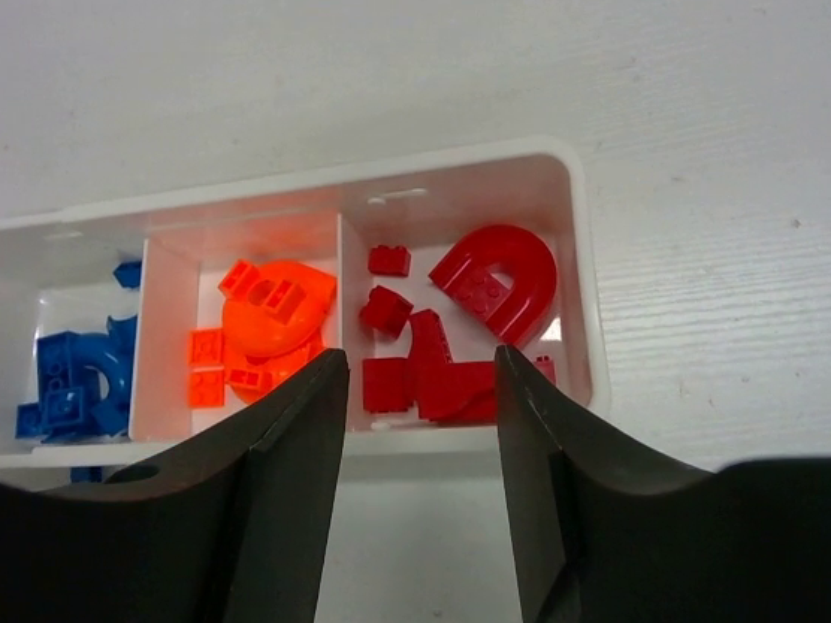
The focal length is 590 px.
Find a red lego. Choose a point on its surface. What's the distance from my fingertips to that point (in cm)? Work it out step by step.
Where the fingertips would meet: at (420, 360), depth ≈ 14.9 cm
Red lego: at (386, 260), depth ≈ 24.7 cm
Ahead = object depth - fingertip depth = 24.7 - 14.9 = 9.8 cm
Right of the fingertips ≈ -1.8 cm
Down from the fingertips ≈ -2.9 cm
Total distance = sqrt(ahead^2 + right^2 + down^2) = sqrt(9.8^2 + (-1.8)^2 + (-2.9)^2) = 10.4 cm
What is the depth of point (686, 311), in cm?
22.7
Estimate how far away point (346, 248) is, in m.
0.22
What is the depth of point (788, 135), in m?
0.23
